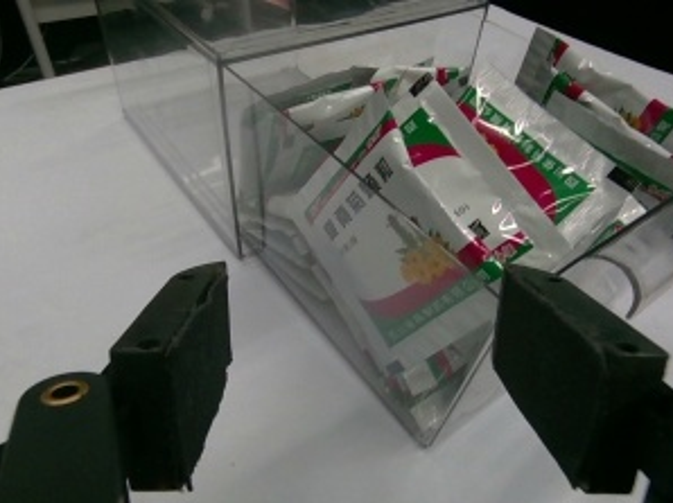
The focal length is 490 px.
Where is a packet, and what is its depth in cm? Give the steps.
Location: (556, 163)
Edge pixels: (477, 70), (606, 222)
Span in the image = √((606 − 477)² + (222 − 70)²) = 199 px
Physical span ≈ 7.2 cm
Distance = focal length × physical span ÷ span in the image = 490 × 7.2 ÷ 199 = 17.7 cm
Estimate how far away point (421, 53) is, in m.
0.255
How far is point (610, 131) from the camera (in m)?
0.199
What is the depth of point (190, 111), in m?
0.235
